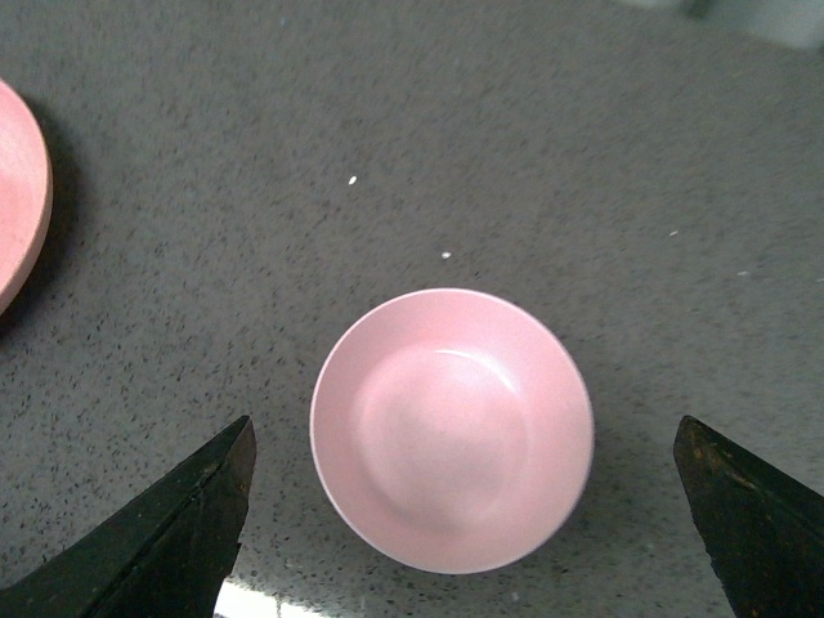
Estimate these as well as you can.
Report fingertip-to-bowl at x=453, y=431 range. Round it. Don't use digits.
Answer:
Sixteen centimetres.
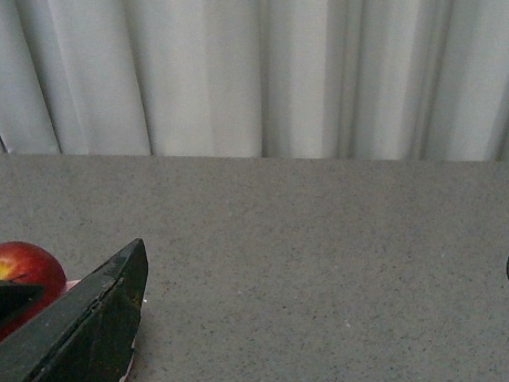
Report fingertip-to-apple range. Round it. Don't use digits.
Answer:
Thirty centimetres.
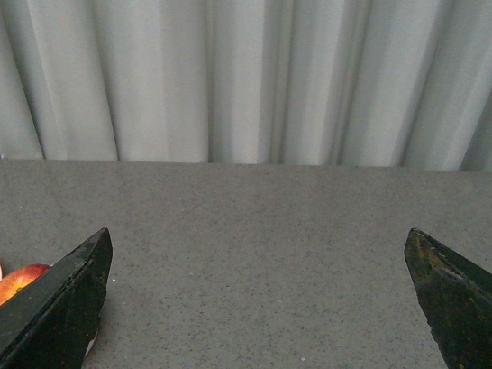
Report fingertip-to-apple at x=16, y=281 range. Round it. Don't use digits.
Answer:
Thirty-one centimetres.
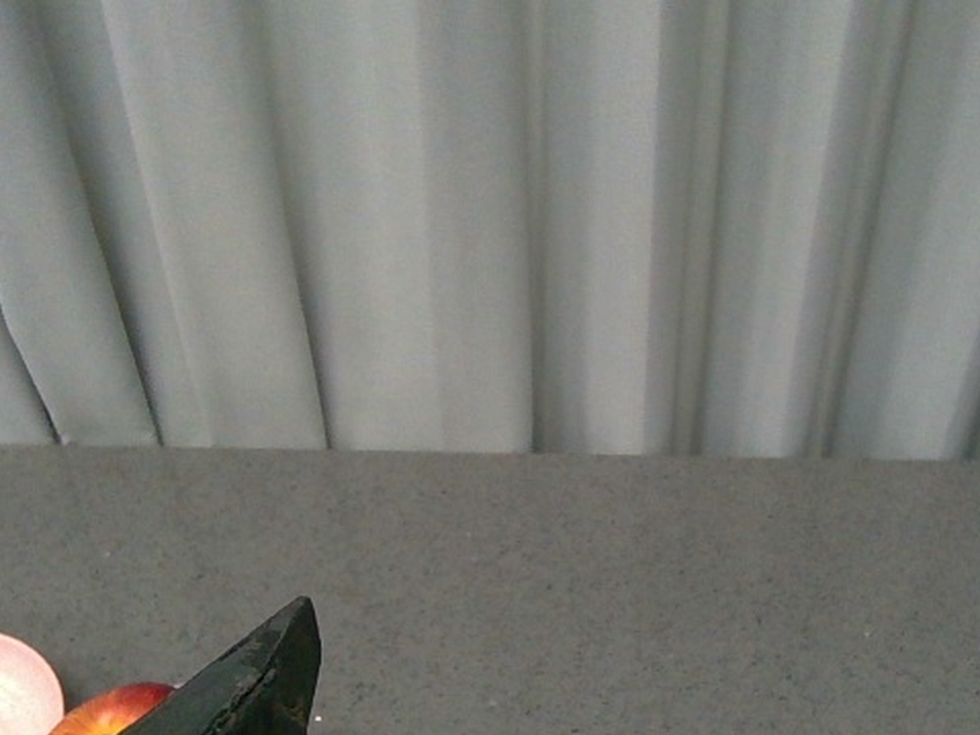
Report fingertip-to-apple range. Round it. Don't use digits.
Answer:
Thirty-two centimetres.
